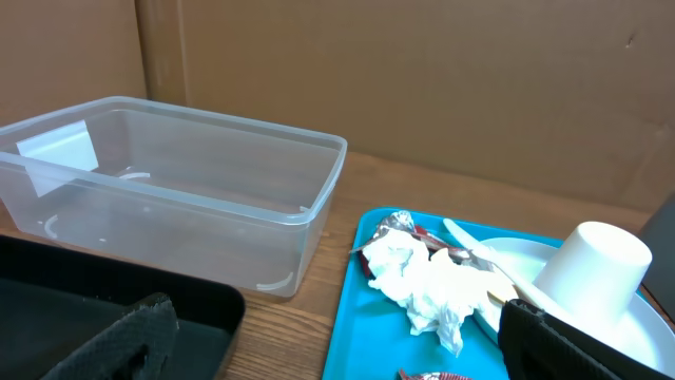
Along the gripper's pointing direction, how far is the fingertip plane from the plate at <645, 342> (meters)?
I'd say 0.148 m.
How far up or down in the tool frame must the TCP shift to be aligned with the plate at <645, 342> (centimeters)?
Go 18.8 cm down.
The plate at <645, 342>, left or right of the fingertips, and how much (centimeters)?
28.1 cm right.
